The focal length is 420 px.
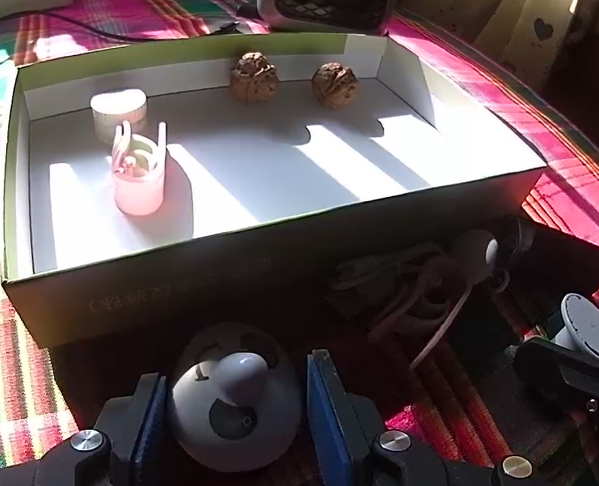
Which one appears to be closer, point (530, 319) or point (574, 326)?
point (574, 326)

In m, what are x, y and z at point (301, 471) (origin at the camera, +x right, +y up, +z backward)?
(0.003, -0.067, -0.111)

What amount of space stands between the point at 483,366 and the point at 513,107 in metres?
0.284

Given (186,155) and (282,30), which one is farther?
(282,30)

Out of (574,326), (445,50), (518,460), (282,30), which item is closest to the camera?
(518,460)

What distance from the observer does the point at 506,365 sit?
0.496 ft

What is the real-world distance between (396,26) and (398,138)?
0.269 meters

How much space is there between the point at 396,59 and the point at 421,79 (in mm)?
28

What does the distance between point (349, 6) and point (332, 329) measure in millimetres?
277

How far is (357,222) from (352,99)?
0.147 m

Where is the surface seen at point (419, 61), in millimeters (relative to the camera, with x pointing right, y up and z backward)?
(82, 119, -251)

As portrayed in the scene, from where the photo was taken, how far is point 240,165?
7.54 inches

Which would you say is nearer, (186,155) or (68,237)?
(68,237)

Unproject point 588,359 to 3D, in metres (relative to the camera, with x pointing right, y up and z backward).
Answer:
(0.106, -0.040, -0.120)

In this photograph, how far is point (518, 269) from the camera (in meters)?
0.171

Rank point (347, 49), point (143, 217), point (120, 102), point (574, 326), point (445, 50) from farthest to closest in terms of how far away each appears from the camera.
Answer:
point (445, 50), point (347, 49), point (120, 102), point (143, 217), point (574, 326)

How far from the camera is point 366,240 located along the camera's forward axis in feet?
0.496

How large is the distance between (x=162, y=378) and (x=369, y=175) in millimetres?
145

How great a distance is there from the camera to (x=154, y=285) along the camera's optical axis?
115 millimetres

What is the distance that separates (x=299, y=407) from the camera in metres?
0.106

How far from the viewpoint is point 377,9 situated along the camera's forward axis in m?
0.308

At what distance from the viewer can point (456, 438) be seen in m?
0.127

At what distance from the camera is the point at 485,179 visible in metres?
0.165
